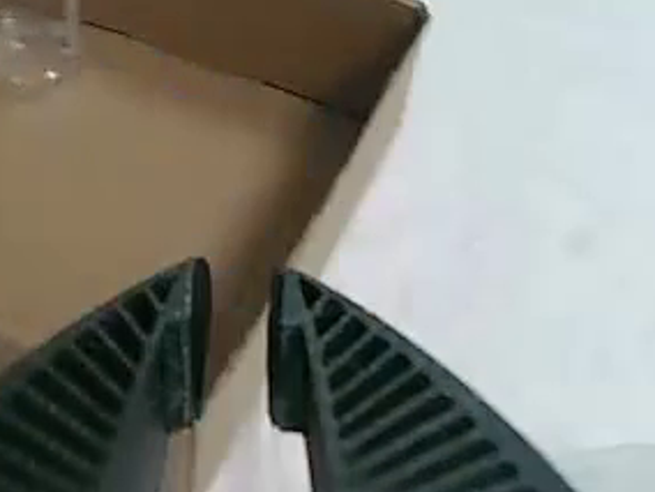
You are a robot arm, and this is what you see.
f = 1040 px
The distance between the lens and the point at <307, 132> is 13 inches.
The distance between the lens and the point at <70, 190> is 12 inches.
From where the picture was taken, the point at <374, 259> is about 12 inches away.
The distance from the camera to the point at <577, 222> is 13 inches.
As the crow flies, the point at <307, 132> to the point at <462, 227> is 2 inches.
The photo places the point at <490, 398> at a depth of 11 inches.
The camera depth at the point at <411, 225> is 13 inches.
